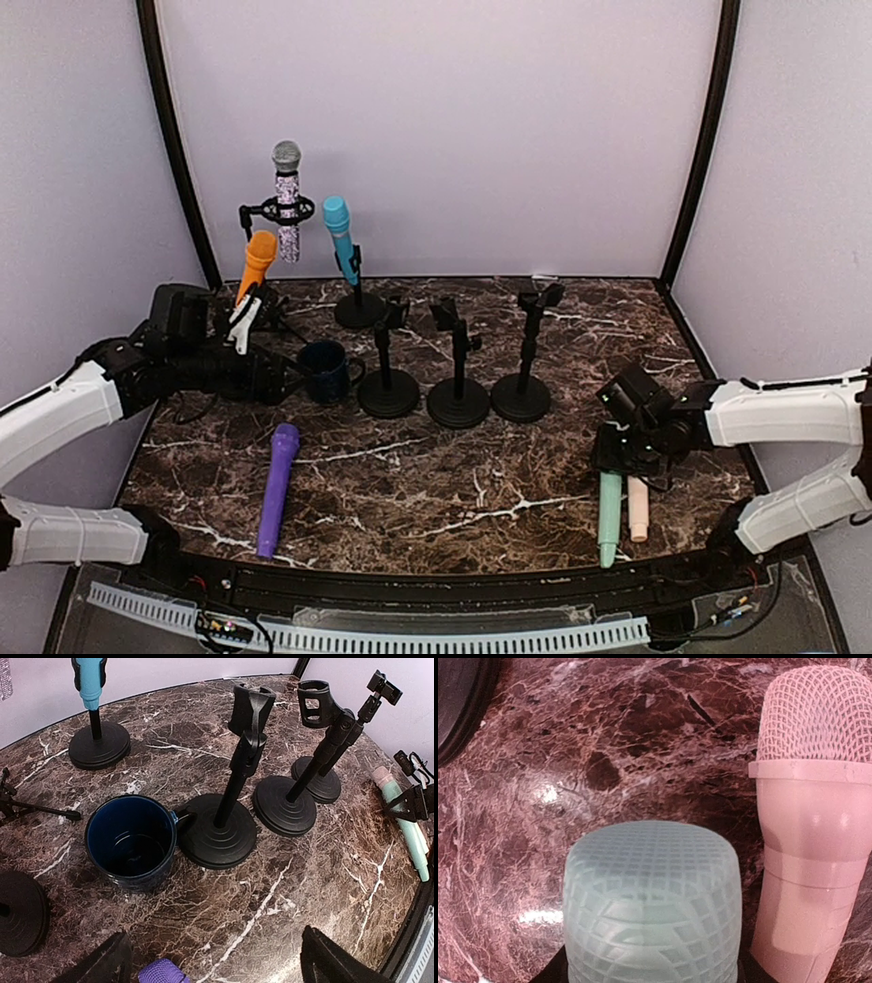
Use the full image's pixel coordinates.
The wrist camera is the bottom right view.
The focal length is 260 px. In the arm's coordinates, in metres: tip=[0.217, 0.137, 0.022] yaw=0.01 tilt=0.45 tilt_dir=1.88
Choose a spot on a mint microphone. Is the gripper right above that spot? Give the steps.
Mint microphone: at (652, 907)
Going straight down, the gripper lands at: (656, 917)
Error right in the picture: about 0.007 m
Error up in the picture: about 0.032 m
Picture right, in the arm's axes = (cos(yaw), sin(yaw)) = (cos(0.01), sin(0.01)) = (1.000, 0.010)
Picture up, in the arm's axes = (-sin(yaw), cos(yaw)) = (-0.010, 1.000)
Move = error right * picture right + error up * picture up = 0.007 * (1.000, 0.010) + 0.032 * (-0.010, 1.000) = (0.007, 0.032) m
New position = tip + move = (0.217, 0.137) + (0.007, 0.032) = (0.224, 0.169) m
Distance to move = sqrt(0.007^2 + 0.032^2) = 0.033 m
Lined up (within 0.02 m)? 0.033 >= 0.02, so no
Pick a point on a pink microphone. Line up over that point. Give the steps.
Pink microphone: at (822, 808)
Going straight down, the gripper lands at: (656, 917)
Error right in the picture: about 0.048 m
Error up in the picture: about 0.050 m
Picture right, in the arm's axes = (cos(yaw), sin(yaw)) = (cos(0.01), sin(0.01)) = (1.000, 0.010)
Picture up, in the arm's axes = (-sin(yaw), cos(yaw)) = (-0.010, 1.000)
Move = error right * picture right + error up * picture up = 0.048 * (1.000, 0.010) + 0.050 * (-0.010, 1.000) = (0.048, 0.050) m
New position = tip + move = (0.217, 0.137) + (0.048, 0.050) = (0.265, 0.187) m
Distance to move = sqrt(0.048^2 + 0.050^2) = 0.069 m
Already lined up (within 0.02 m)? 0.069 >= 0.02, so no
